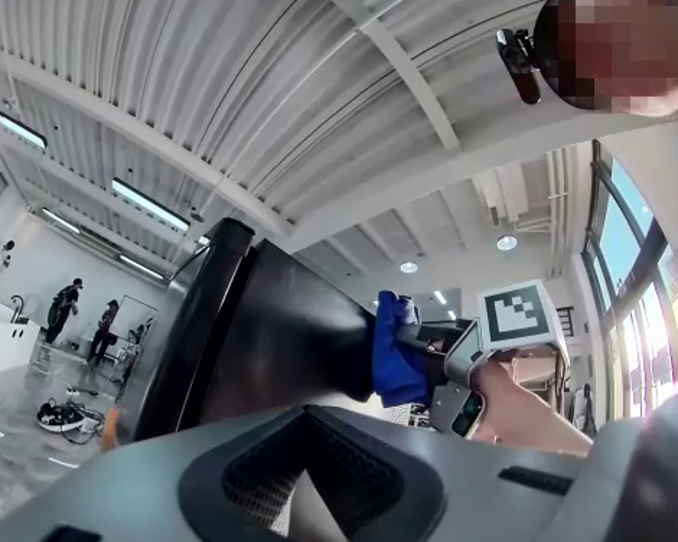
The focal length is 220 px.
range to the cloth at pixel <397, 355> = 0.28 m
Euclidean the spot at <410, 366>–the cloth at pixel <397, 355> = 0.02 m
lens-to-fridge at pixel <264, 355> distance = 0.16 m
estimated depth of the spot at <463, 309> = 5.77 m
the spot at <463, 309> to the fridge at pixel <264, 355> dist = 6.71 m
greater camera distance (the spot at <410, 366>, the spot at <214, 190>) = the spot at <214, 190>
farther from viewpoint the spot at <385, 182> vs the spot at <113, 382> = the spot at <113, 382>
the spot at <215, 137> range from camera = 1.77 m
